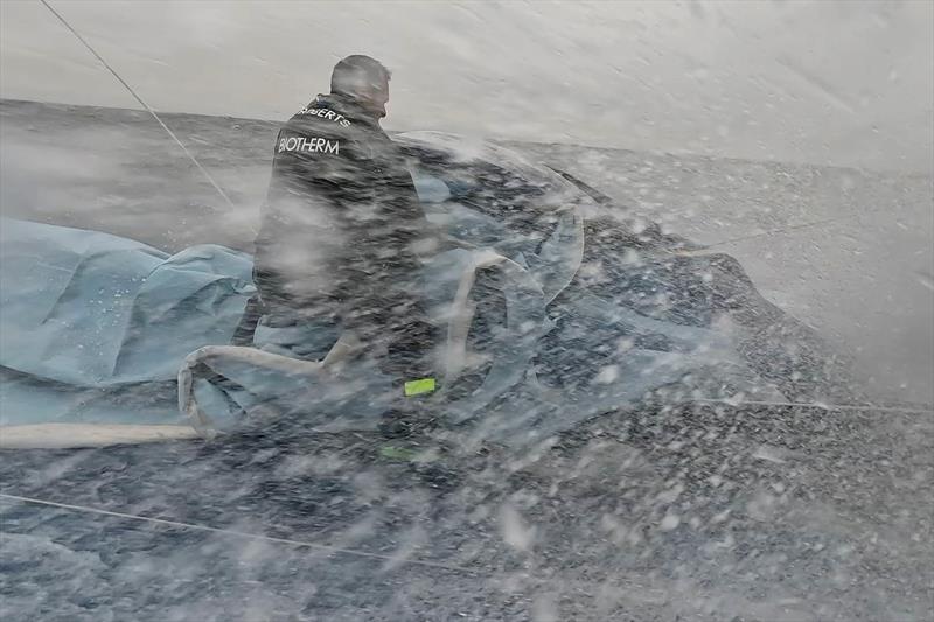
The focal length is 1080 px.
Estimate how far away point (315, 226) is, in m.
4.07
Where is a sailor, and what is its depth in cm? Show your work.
Location: (347, 230)
Edge pixels: (336, 65), (389, 419)
Apparent span = sqrt((389 - 336)^2 + (419 - 65)^2) = 358 px
Real span ≈ 135.0 cm
Distance = focal length * real span / apparent span = 1080 * 135.0 / 358 = 407.3 cm
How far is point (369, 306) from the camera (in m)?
4.06
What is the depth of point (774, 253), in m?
5.09
